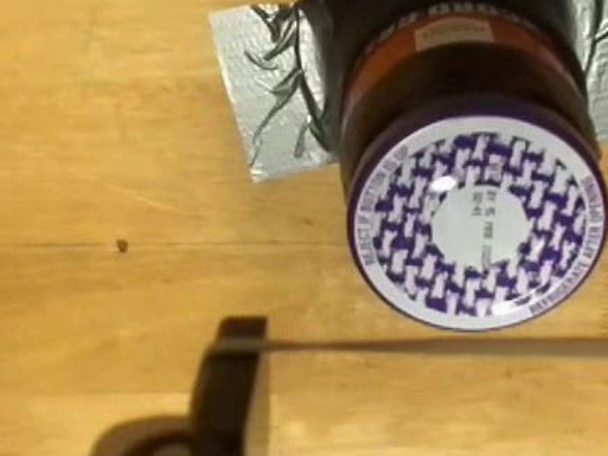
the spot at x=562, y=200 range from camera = 253 millimeters
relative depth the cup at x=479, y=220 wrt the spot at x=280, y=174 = -147 millimeters
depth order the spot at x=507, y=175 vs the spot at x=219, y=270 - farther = the spot at x=219, y=270
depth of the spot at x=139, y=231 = 424 millimeters
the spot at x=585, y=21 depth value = 364 millimeters
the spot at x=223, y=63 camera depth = 383 millimeters
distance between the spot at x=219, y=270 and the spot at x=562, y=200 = 206 millimeters
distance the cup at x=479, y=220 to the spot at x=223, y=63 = 157 millimeters
